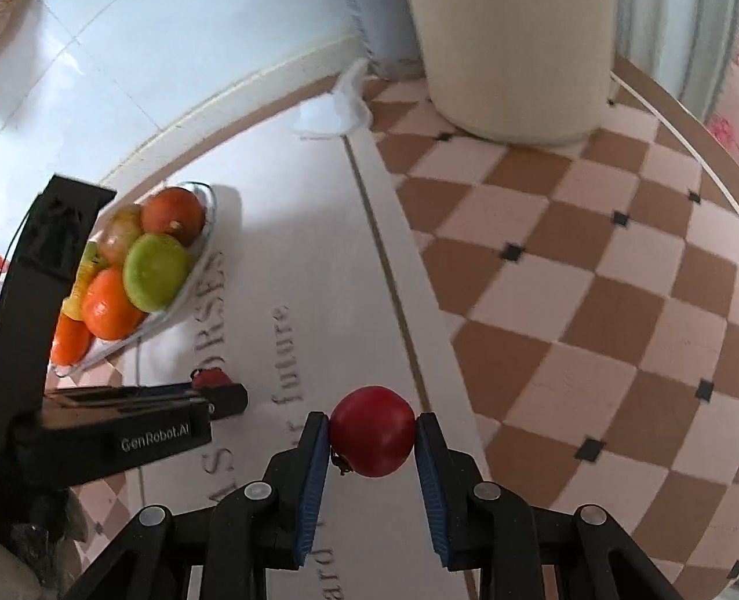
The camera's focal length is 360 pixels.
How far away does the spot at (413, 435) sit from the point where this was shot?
approx. 11.2 centimeters
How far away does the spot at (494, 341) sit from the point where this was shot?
approx. 18.1 centimeters
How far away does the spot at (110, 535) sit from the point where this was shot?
approx. 19.4 centimeters
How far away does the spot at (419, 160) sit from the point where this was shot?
approx. 25.3 centimeters
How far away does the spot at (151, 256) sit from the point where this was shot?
approx. 21.8 centimeters
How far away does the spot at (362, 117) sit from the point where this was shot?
approx. 27.6 centimeters
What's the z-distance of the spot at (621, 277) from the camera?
approx. 17.2 centimeters
